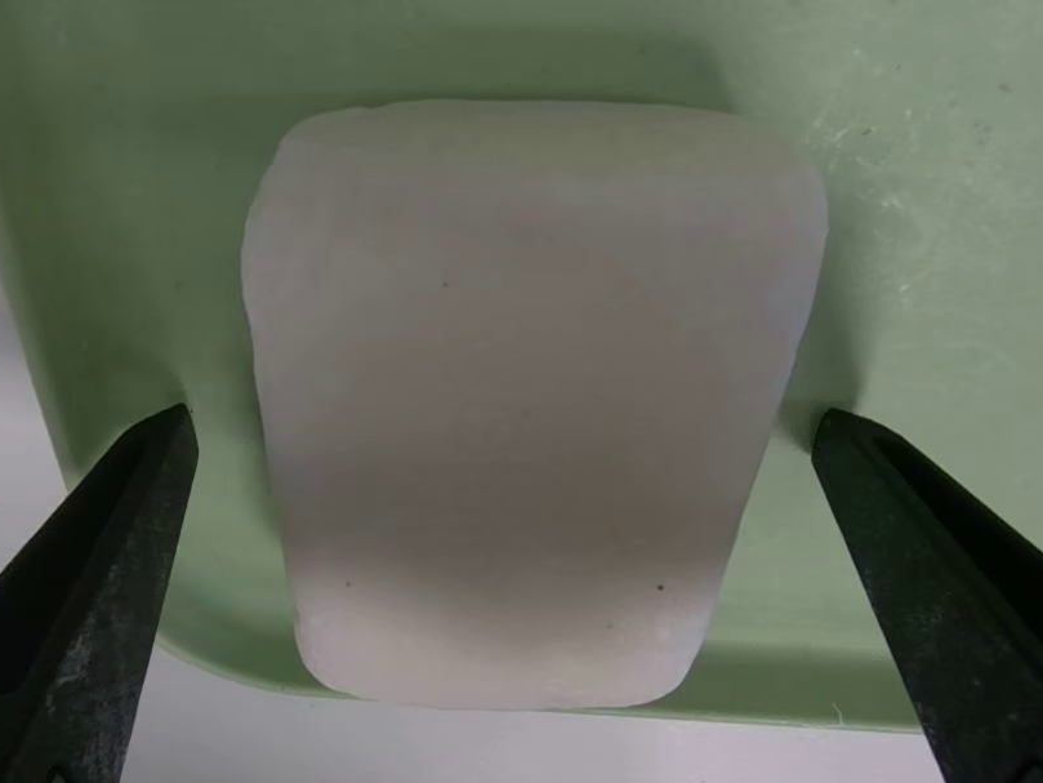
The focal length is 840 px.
Operator: Give your best guess for how wide the white bar near (517, 399) is. [inches]
Robot: 2.3 inches
